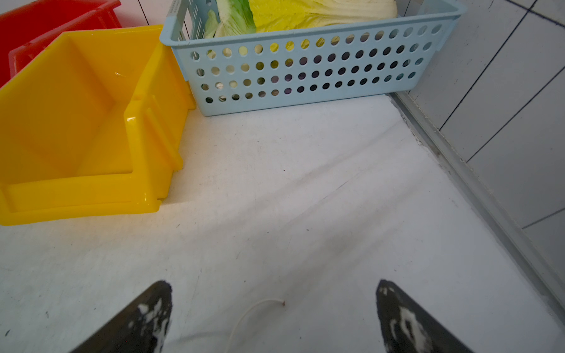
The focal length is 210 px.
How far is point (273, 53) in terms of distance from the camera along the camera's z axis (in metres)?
0.20

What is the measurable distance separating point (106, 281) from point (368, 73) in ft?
0.99

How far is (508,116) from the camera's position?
0.744ft

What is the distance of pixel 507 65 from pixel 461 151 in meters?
0.09

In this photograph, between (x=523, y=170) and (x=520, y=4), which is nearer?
(x=520, y=4)

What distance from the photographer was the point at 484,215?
0.18 metres

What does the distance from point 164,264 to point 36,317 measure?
0.09 m

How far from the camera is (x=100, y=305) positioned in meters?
0.14

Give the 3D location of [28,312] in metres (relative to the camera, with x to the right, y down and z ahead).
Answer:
(-0.176, 0.088, 0.140)

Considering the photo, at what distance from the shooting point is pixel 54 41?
0.657 ft

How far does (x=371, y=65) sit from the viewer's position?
0.762ft

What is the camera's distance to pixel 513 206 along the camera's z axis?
0.23 m

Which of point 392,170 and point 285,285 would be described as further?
point 392,170

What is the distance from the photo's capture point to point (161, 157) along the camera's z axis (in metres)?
0.18

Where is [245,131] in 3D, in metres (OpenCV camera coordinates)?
(-0.043, -0.048, 0.237)

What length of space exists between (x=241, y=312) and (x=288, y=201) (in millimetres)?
85

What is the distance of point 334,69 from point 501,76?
0.17 m

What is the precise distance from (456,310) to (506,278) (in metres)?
0.05

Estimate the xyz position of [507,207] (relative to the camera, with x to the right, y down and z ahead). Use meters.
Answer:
(0.240, 0.031, 0.238)

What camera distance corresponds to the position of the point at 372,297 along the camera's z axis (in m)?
0.15

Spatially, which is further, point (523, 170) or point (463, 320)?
point (523, 170)

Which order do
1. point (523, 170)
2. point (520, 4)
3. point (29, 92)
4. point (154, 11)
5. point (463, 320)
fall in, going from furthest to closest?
point (154, 11) > point (523, 170) > point (520, 4) > point (29, 92) > point (463, 320)

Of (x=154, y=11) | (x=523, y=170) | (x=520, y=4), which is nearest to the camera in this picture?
(x=520, y=4)
